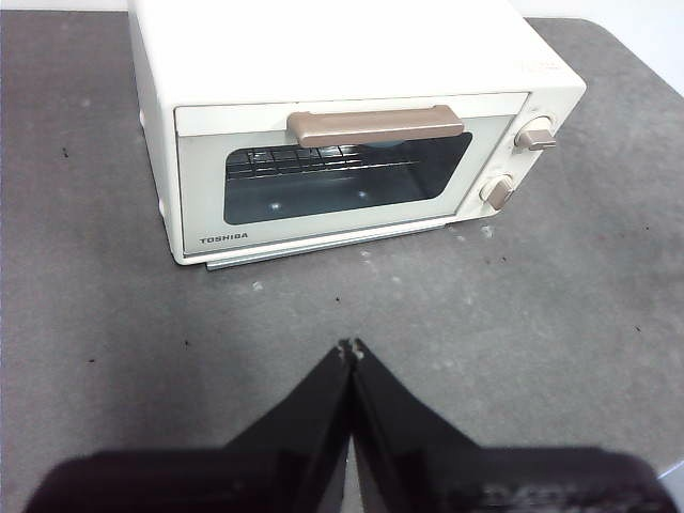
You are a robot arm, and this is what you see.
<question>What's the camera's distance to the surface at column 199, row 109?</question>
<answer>Around 30.9 cm.</answer>
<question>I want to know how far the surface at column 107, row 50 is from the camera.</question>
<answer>The camera is 62.4 cm from the surface at column 107, row 50.</answer>
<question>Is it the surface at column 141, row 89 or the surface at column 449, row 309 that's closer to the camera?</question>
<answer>The surface at column 141, row 89.</answer>
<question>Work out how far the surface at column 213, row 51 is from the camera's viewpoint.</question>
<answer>The surface at column 213, row 51 sits about 33.4 cm away.</answer>
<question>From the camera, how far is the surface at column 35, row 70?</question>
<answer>That's 57.4 cm.</answer>
